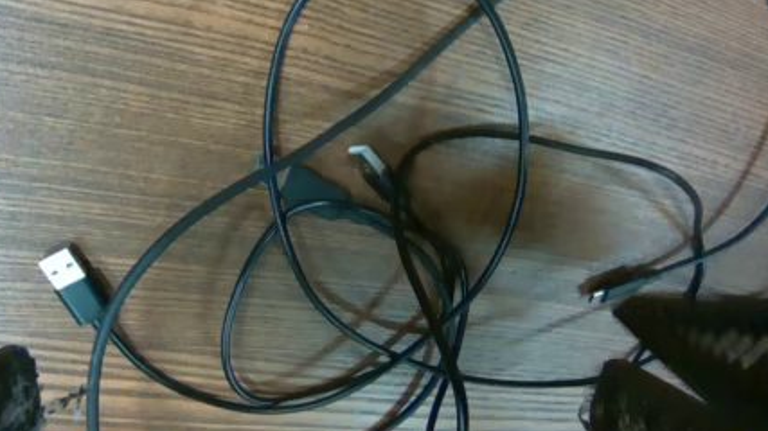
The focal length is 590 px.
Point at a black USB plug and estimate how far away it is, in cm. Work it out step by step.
Position in the image: (63, 266)
Edge pixels: (55, 252), (98, 318)
Apparent size = √((98 − 55)² + (318 − 252)²) = 79 px
Physical size ≈ 3.0 cm
Distance = focal length × physical size ÷ apparent size = 590 × 3.0 ÷ 79 = 22.4 cm
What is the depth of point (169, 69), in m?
0.204
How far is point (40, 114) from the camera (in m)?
0.196
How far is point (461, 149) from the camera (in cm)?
24.8
